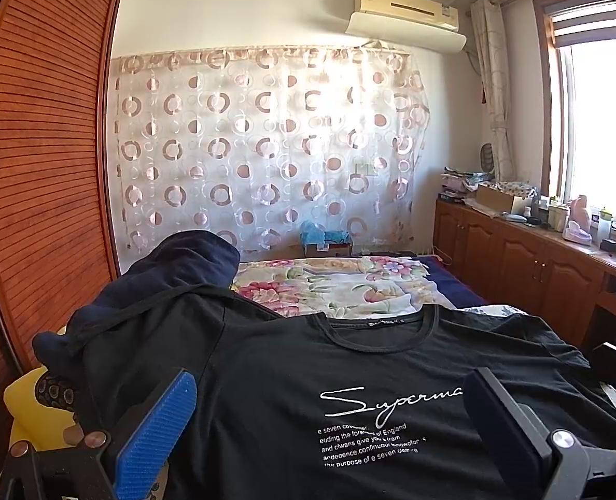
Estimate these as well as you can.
depth to the point at (221, 144): 6.0 feet
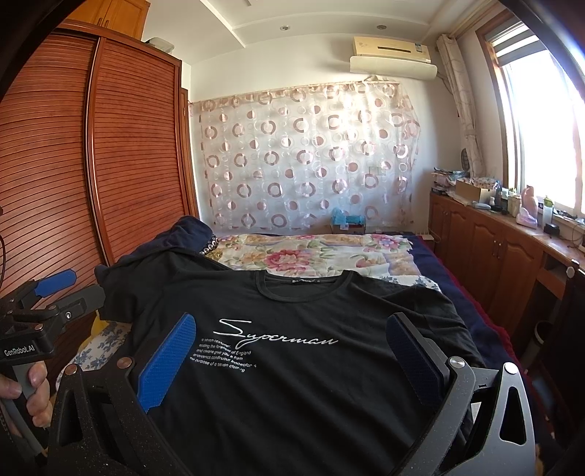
depth to the point at (181, 212): 4.1 feet
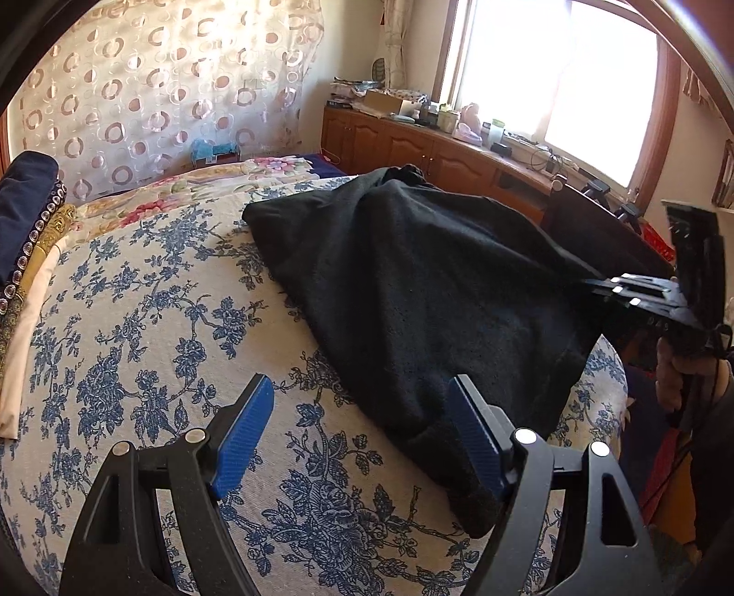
depth to the point at (410, 378): 0.5 feet
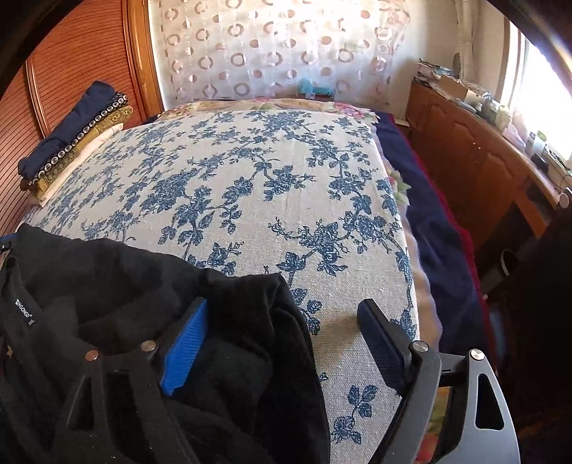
depth to the point at (277, 160): 0.7 feet
